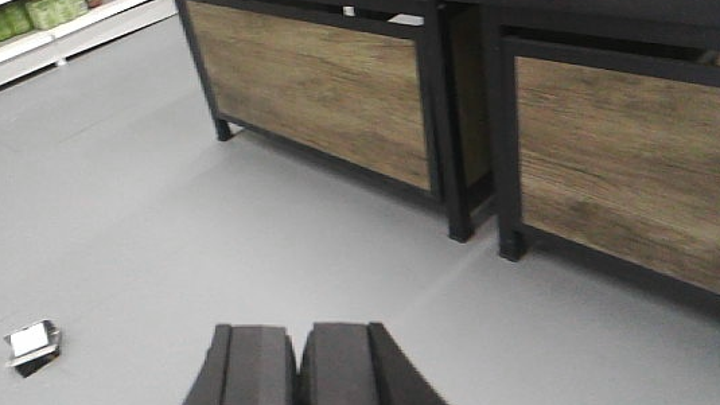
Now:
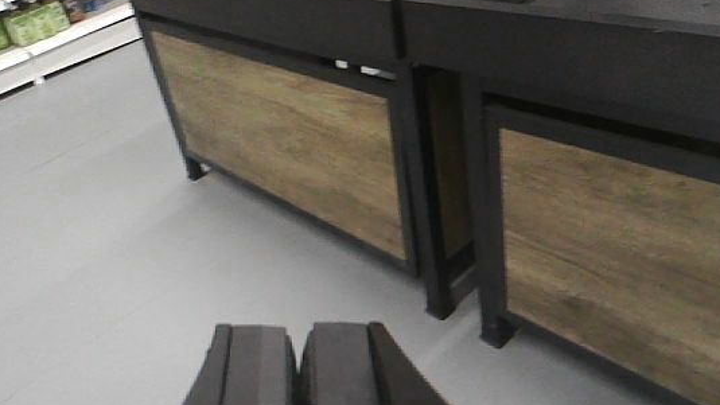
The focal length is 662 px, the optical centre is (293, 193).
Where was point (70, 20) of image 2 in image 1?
[88, 6]
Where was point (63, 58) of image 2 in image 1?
[84, 41]
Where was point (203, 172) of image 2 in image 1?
[232, 134]
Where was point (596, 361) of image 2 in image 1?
[600, 258]
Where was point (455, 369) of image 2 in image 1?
[476, 280]
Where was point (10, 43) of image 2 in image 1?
[32, 27]
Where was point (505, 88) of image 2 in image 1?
[521, 19]
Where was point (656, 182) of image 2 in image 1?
[649, 88]
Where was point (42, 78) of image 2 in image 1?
[64, 60]
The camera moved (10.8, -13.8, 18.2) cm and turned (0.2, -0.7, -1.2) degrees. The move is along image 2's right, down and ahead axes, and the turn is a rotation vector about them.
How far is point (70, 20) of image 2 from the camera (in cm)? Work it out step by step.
In image 1: (88, 6)
Lens distortion: small
With the camera's turn undone = (88, 6) rotated by (-0.2, 0.7, 1.2) degrees = (101, 5)
Parallax in x = 101 - 70 = 31 px
Pixels from centre = 101 - 293 = -192 px
Depth = (focal length · move right - pixels from centre · move ahead) / parallax = (662 · 10.8 - (-192) · 18.2) / 31 = (7149.6 - (-3494.4)) / 31 = 10644 / 31 = 343.4 cm
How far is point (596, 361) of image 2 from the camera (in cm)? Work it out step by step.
In image 1: (600, 258)
Lens distortion: small
With the camera's turn undone = (600, 258) rotated by (-0.2, 0.7, 1.2) degrees = (609, 267)
Parallax in y = 267 - 361 = -94 px
Pixels from centre = 267 - 193 = 74 px
Depth = (focal length · move down - pixels from centre · move ahead) / parallax = (662 · (-13.8) - 74 · 18.2) / (-94) = (-9135.6 - 1346.8) / (-94) = -10482.4 / (-94) = 111.5 cm
